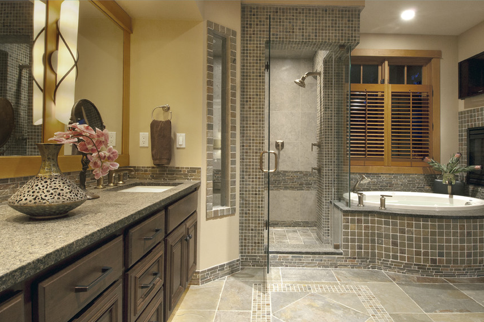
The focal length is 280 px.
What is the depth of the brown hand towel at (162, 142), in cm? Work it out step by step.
Endpoints: (160, 120), (161, 166)
Real span ≈ 35.9 cm
Span in the image = √((161 - 160)² + (166 - 120)²) = 46 px
Distance = focal length · real span / span in the image = 280 · 35.9 / 46 = 218.5 cm
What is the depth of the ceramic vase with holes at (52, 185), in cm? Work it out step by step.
Endpoints: (8, 199), (87, 199)
Real span ≈ 26.2 cm
Span in the image = 87 - 8 = 79 px
Distance = focal length · real span / span in the image = 280 · 26.2 / 79 = 92.9 cm
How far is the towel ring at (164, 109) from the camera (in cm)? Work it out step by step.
Endpoints: (151, 113), (171, 113)
Real span ≈ 16.7 cm
Span in the image = 171 - 151 = 20 px
Distance = focal length · real span / span in the image = 280 · 16.7 / 20 = 233.8 cm
